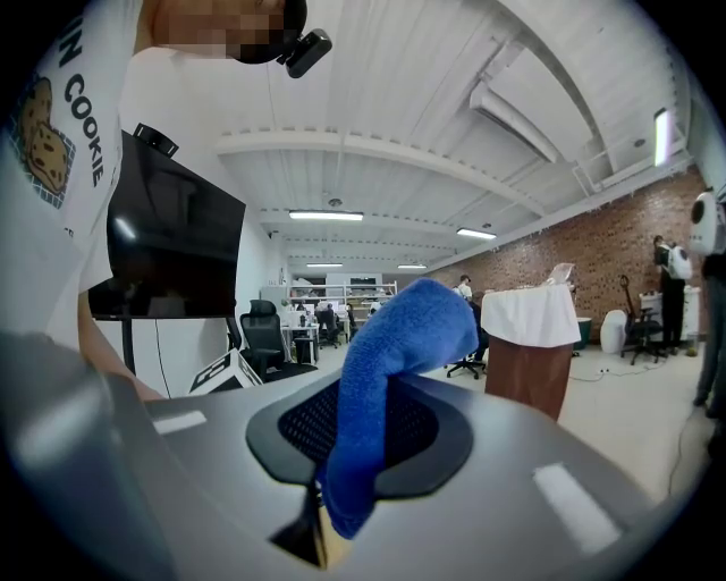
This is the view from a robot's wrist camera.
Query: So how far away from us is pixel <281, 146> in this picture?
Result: It's 4.6 feet away.
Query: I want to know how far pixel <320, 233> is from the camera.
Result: That's 13.0 feet.
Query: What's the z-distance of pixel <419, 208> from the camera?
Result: Somewhere near 9.9 feet.
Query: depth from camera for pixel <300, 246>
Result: About 14.1 feet from the camera.
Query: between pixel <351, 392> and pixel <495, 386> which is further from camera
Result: That's pixel <495, 386>.
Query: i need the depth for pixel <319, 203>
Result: 9.3 feet from the camera.
